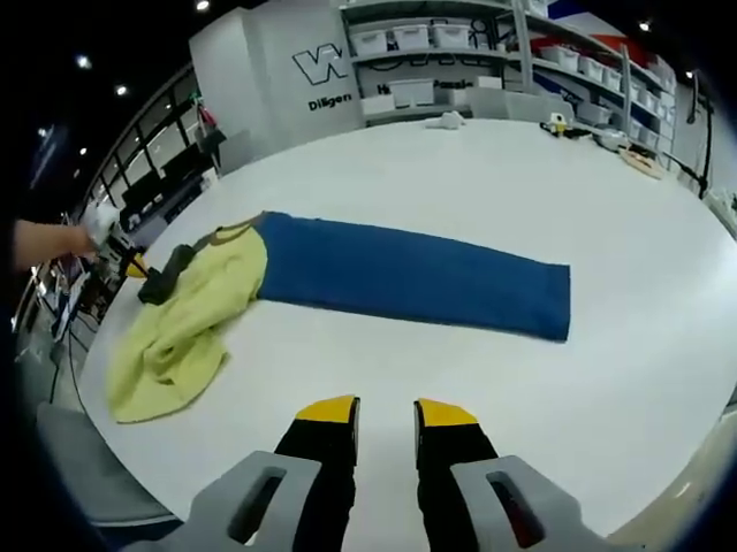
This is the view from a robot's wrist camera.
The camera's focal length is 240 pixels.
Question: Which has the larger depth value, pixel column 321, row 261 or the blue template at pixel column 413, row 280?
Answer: pixel column 321, row 261

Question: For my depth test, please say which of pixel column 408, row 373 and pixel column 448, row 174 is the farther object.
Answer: pixel column 448, row 174

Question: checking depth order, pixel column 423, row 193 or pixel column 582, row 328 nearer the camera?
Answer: pixel column 582, row 328

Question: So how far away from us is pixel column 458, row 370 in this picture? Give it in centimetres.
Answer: 15.6

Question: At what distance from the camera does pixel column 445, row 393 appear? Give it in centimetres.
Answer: 14.7

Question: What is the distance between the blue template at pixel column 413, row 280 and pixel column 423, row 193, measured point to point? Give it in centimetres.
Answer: 18.2

